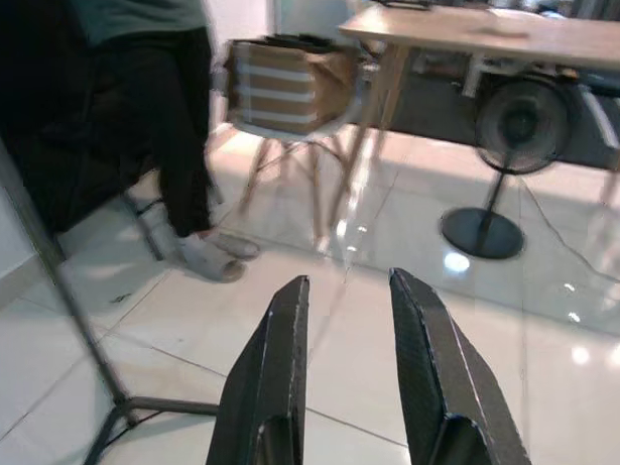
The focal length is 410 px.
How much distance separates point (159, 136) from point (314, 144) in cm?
51.9

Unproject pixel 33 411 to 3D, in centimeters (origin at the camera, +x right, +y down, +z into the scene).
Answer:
(-64.6, 41.8, 98.6)

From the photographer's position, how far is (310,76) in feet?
3.88

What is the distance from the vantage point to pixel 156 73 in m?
1.01

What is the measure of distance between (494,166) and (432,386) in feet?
4.73

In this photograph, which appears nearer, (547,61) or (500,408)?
(500,408)

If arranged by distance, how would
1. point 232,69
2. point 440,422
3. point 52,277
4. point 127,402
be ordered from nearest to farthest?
point 440,422
point 52,277
point 127,402
point 232,69

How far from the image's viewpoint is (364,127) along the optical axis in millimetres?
1385

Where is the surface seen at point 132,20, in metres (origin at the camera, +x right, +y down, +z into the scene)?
(-0.407, -0.487, 0.964)

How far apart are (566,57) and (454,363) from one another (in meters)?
1.26

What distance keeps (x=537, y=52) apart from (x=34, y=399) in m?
1.52

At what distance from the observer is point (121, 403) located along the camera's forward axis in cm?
89.9

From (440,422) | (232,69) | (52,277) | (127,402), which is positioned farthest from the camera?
(232,69)

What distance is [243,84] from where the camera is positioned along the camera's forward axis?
127.2cm

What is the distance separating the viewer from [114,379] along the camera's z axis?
872 millimetres

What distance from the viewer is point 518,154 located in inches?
52.76

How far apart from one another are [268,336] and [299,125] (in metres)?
1.23

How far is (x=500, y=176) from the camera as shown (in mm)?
1412

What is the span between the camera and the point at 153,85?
1019mm

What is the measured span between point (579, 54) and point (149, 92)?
3.561 ft

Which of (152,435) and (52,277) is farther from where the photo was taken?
(152,435)

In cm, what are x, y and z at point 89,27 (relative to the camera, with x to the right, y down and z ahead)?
(-51.4, -47.7, 98.1)

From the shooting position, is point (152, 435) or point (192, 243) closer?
point (152, 435)
